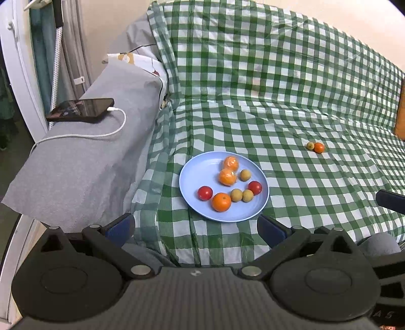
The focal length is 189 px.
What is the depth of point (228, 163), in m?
0.432
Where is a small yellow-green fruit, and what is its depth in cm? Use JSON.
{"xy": [310, 144], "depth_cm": 53.0}
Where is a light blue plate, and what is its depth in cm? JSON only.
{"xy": [197, 177], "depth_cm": 42.8}
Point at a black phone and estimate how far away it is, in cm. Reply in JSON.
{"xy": [81, 109], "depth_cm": 31.9}
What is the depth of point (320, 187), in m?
0.430
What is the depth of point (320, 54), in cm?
57.8
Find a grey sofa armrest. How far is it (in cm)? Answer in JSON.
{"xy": [84, 162], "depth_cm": 25.9}
